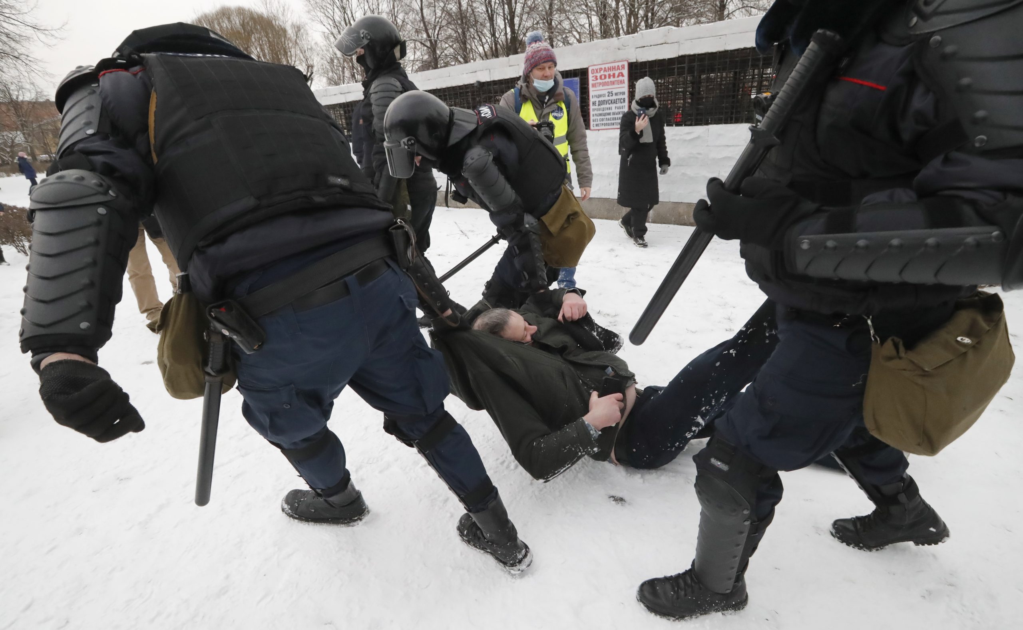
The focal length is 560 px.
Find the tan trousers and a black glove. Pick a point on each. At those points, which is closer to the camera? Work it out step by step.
Tan trousers: pixel (145, 275), depth ≈ 355.6 cm
Black glove: pixel (751, 212), depth ≈ 111.5 cm
Comparison: 111.5 < 355.6
Answer: black glove
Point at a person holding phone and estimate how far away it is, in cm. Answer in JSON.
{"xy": [640, 159], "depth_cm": 483.7}
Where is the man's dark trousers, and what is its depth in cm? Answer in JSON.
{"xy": [354, 361], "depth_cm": 140.0}
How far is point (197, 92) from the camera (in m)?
1.261
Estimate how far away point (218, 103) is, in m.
1.269
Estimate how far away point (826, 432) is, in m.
1.268
